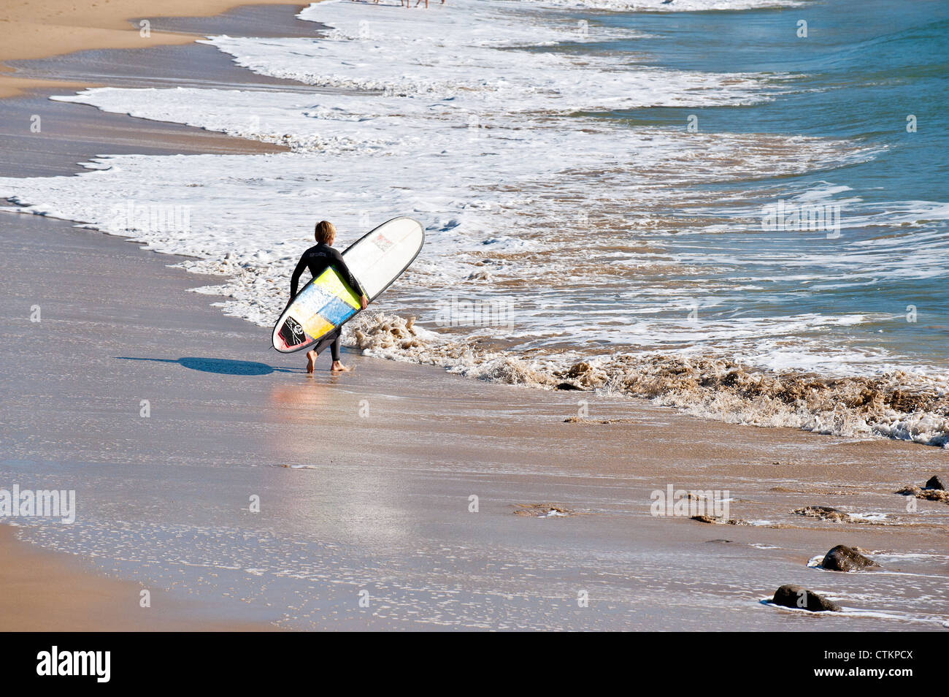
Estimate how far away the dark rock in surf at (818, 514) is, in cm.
1076.6
